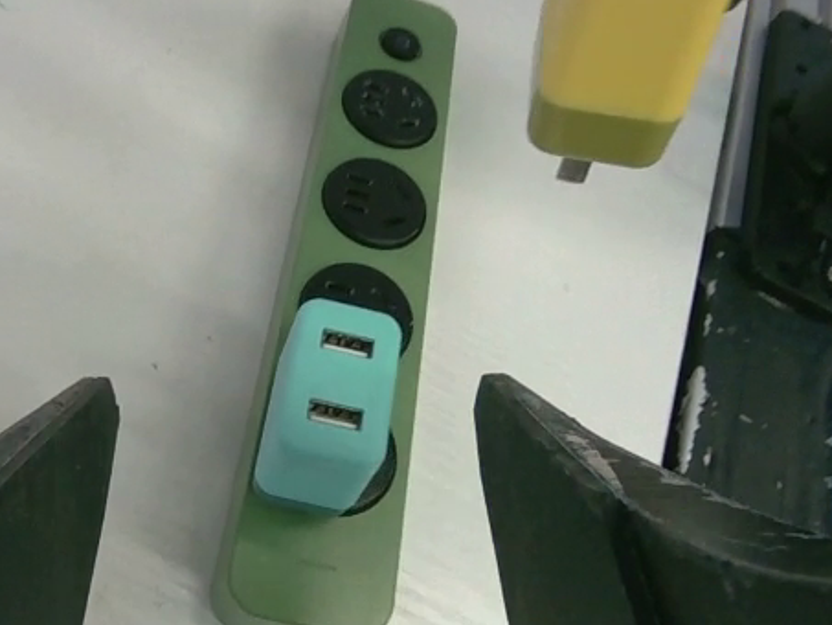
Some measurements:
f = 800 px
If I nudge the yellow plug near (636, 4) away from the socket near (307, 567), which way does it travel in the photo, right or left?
right
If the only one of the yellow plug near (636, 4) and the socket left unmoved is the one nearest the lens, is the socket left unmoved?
no
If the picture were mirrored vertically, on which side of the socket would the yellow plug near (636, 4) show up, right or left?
right
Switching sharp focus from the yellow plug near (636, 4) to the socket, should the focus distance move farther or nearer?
farther
